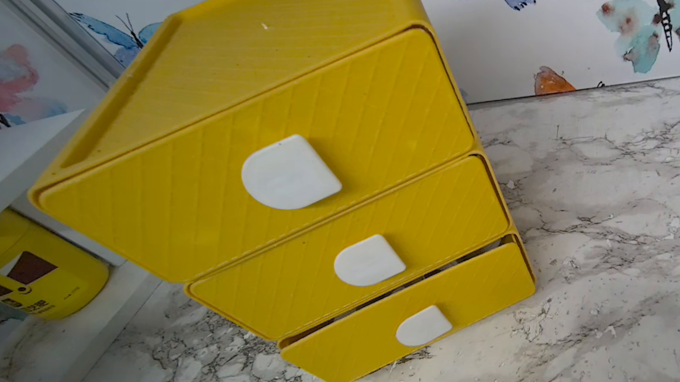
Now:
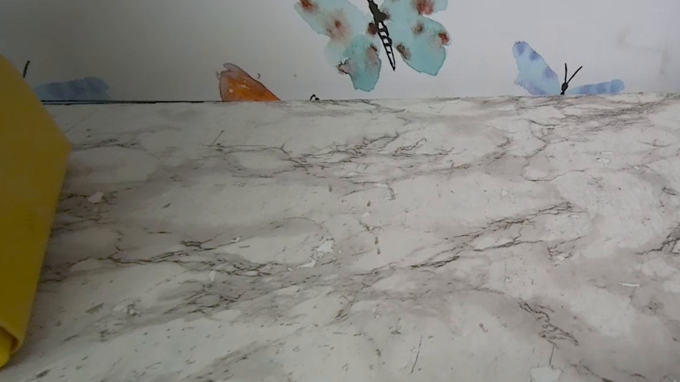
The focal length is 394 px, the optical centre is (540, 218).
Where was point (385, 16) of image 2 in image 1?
[669, 6]
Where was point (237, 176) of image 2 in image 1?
[587, 165]
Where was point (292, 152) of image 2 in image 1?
[615, 141]
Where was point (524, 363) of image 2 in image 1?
out of view
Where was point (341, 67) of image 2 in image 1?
[625, 56]
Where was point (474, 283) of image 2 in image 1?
out of view
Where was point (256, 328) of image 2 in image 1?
[655, 283]
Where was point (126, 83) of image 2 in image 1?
[477, 90]
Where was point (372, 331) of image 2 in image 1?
out of view
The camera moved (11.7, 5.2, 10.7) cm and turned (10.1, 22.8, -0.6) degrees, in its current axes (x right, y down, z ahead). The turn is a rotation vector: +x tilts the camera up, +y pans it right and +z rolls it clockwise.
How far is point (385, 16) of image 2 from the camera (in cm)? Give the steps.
In image 1: (669, 6)
Lens distortion: small, but non-square pixels can throw off triangulation
Depth ≈ 40.4 cm
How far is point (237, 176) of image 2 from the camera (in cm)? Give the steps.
In image 1: (587, 165)
Lens distortion: small
Corrected for the turn = (587, 165) rotated by (-10.1, -22.8, 0.6) degrees = (427, 235)
Disparity in x = 427 - 237 = 190 px
Pixels from centre = 427 - 540 = -113 px
Depth = (focal length · move right - pixels from centre · move ahead) / disparity = (394 · 11.7 - (-113) · 10.7) / 190 = (4609.8 - (-1209.1)) / 190 = 5818.9 / 190 = 30.6 cm
